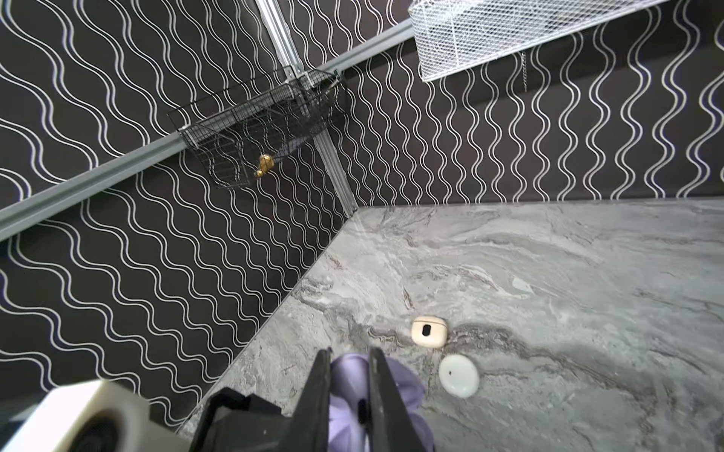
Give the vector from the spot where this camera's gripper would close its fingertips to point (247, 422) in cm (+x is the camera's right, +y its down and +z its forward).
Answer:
(-5.1, 4.8, 3.6)

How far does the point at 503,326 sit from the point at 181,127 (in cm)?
63.4

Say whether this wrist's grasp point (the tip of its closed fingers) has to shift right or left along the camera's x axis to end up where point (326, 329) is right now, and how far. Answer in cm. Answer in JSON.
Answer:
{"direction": "left", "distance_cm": 4.3}

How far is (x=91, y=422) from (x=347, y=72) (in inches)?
28.30

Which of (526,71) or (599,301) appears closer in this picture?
(599,301)

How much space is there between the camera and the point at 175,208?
492 mm

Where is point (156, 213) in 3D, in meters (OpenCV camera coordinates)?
(-0.356, -0.011, 0.466)

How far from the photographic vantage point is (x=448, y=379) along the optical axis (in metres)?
0.33

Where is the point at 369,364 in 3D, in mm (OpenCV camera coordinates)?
(7, 46, 86)

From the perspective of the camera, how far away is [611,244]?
40.6cm

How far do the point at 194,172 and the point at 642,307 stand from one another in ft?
2.45

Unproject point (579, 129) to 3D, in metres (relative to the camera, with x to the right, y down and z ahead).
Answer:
(0.434, -0.160, 0.475)

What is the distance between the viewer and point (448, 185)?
0.68 m

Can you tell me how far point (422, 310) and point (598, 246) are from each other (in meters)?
0.30

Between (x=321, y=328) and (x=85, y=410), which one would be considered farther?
(x=321, y=328)

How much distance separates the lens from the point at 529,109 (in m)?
0.50

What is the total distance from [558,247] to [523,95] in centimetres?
27.9

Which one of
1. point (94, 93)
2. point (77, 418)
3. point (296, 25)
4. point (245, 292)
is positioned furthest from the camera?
point (296, 25)

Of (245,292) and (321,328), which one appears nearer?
(321,328)

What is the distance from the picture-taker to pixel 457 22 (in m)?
0.38

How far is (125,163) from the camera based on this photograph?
415 mm

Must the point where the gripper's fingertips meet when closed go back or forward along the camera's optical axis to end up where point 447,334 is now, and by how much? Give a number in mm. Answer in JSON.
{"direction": "forward", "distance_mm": 288}

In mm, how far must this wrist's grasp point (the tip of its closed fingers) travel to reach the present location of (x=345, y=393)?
13

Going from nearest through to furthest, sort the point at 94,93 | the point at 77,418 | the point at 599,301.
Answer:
the point at 77,418 → the point at 599,301 → the point at 94,93

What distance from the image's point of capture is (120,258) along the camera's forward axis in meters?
0.43

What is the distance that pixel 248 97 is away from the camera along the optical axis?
612 millimetres

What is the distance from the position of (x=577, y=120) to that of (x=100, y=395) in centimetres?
68.0
